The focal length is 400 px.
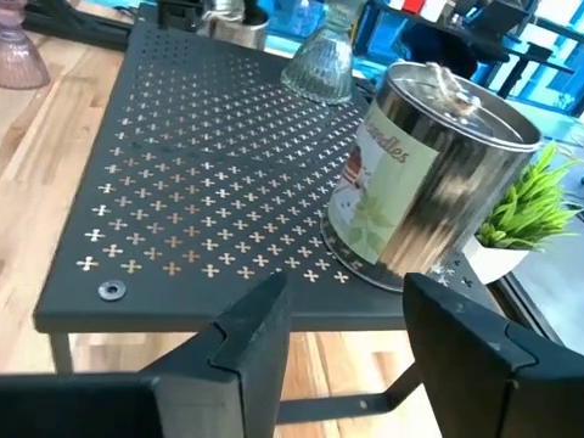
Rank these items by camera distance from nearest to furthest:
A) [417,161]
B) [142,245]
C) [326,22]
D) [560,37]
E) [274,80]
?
[417,161], [142,245], [326,22], [274,80], [560,37]

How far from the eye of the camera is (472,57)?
265.1 cm

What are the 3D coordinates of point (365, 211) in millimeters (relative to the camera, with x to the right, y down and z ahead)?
(35, -4, 183)

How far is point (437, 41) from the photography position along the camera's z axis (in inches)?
99.95

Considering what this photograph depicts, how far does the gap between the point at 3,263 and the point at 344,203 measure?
0.884ft

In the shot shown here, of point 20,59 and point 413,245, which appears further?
point 20,59

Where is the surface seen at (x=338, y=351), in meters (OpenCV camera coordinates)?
(0.040, 0.111, 0.330)

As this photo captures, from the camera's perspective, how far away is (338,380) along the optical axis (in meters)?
0.31

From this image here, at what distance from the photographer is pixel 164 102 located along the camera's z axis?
27.5 cm

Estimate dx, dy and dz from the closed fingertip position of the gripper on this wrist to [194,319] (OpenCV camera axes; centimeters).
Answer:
(-5.6, 2.2, 5.3)

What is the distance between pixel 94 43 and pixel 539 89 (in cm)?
418.1

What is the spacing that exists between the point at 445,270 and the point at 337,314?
83 millimetres

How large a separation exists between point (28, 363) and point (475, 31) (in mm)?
2784

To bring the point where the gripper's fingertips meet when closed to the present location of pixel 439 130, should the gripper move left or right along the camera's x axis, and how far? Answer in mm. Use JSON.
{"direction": "right", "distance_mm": 39}

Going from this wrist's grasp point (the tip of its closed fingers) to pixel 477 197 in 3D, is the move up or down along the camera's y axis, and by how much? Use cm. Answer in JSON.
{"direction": "up", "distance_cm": 2.8}

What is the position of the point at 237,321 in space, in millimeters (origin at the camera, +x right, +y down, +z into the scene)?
(-10, 19, 75)

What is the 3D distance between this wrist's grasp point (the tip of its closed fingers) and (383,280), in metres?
0.09

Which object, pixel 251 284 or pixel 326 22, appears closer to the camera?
pixel 251 284

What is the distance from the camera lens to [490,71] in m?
3.29

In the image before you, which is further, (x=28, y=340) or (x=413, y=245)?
(x=28, y=340)

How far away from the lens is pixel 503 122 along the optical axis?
175mm

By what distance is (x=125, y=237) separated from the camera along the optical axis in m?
0.18

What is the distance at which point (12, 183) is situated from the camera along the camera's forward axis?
36.6 cm

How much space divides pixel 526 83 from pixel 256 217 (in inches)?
167.39

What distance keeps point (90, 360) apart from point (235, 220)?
6.05 inches

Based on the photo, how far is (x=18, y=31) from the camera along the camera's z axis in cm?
46.3

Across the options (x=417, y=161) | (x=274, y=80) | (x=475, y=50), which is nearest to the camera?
(x=417, y=161)
